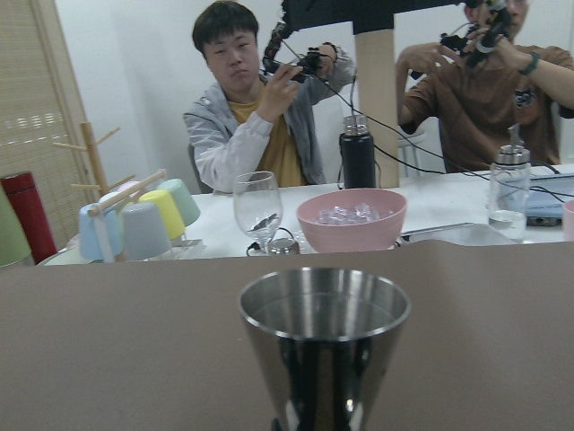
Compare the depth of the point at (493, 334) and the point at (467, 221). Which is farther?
It's the point at (467, 221).
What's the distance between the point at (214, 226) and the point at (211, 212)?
Looks like 12.6 cm.
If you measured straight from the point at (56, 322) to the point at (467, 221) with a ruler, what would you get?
I'd say 73.4 cm.
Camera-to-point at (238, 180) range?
Around 64.3 cm.
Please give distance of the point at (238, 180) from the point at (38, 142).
Around 137.3 cm, point to point.
